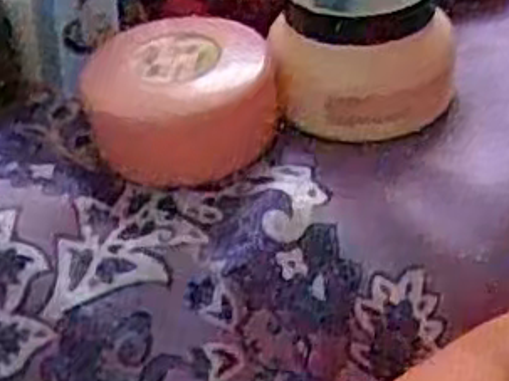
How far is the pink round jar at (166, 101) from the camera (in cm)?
48.5
